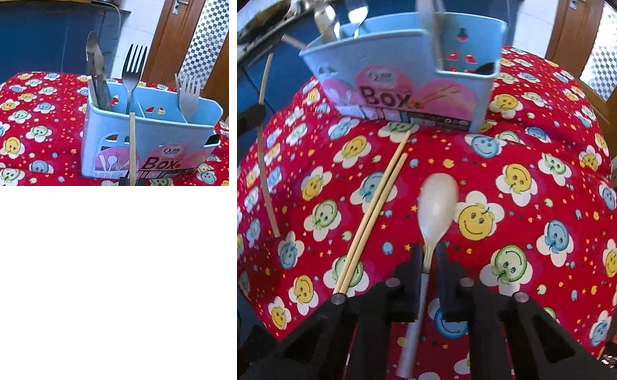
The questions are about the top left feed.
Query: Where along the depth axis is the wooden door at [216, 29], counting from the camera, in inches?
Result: 50.7 in
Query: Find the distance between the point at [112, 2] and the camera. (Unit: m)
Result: 1.352 m
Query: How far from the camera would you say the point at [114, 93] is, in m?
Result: 0.228 m
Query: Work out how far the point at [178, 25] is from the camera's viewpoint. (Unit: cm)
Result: 140.5 cm
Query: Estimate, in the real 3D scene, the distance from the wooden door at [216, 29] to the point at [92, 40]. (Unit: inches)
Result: 57.5 in
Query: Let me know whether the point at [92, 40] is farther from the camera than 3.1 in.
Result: yep
